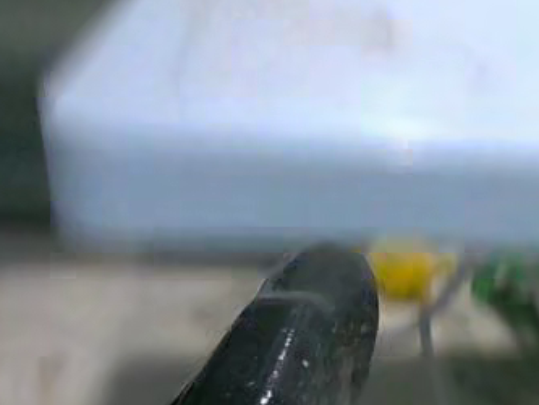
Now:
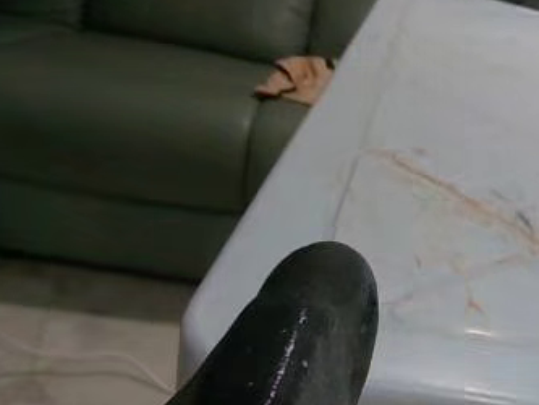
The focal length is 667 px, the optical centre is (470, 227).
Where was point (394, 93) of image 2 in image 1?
out of view
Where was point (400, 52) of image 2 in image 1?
out of view
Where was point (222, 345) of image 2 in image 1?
on the gripper
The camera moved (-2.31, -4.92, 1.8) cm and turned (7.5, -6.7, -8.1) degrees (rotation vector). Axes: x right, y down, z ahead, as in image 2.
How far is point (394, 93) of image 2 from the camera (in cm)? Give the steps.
Same point in image 1: out of view, so can't triangulate
Estimated depth ≈ 44.1 cm
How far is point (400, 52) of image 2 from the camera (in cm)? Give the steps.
Same point in image 1: out of view, so can't triangulate
Estimated depth ≈ 54.0 cm
